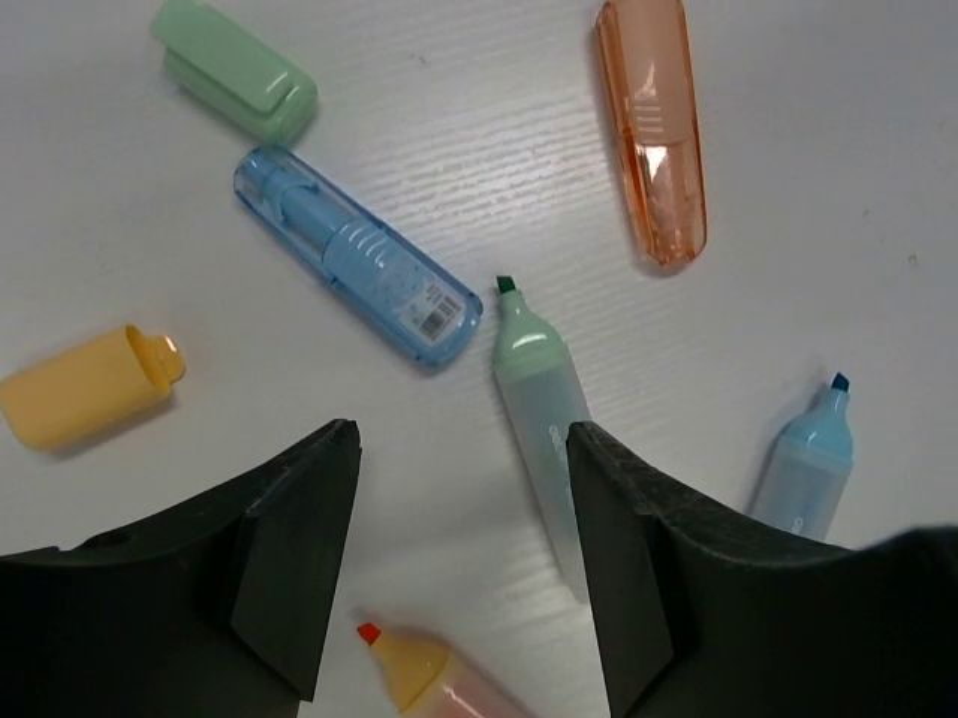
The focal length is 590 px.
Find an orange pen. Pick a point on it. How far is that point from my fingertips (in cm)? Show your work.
Where the fingertips would meet: pixel (460, 431), depth: about 14.9 cm
Orange pen: pixel (651, 126), depth: about 17.8 cm
Forward = object depth - fingertip depth = 17.8 - 14.9 = 2.9 cm
Right of the fingertips: about 5.7 cm
Down from the fingertips: about -9.0 cm
Straight-line distance = sqrt(forward^2 + right^2 + down^2) = sqrt(2.9^2 + 5.7^2 + (-9.0)^2) = 11.0 cm
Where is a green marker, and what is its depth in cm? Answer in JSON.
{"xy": [542, 406], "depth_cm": 17.9}
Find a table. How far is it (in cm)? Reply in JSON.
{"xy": [838, 225], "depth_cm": 19.5}
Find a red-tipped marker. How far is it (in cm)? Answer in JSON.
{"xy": [436, 675], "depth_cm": 17.5}
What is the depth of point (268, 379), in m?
0.179
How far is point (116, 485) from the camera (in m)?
0.176
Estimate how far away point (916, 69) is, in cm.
19.8
